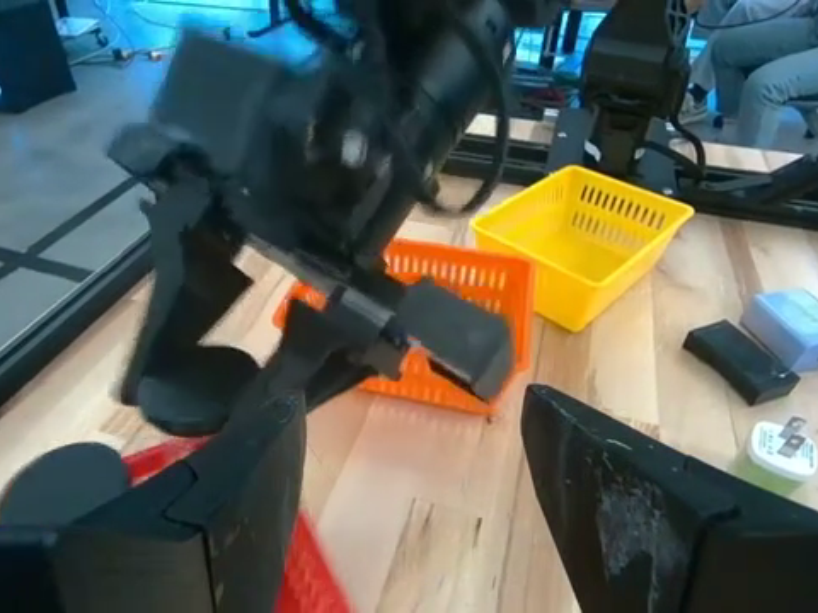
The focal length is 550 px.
### Sideways distance, fingertips to the orange basket near (489, 278)?
A: left: 2.9 in B: right: 2.9 in
B: right: 2.9 in

### Figure out whether the yellow basket near (588, 223) lies left or right of the hand.
A: right B: left
A: right

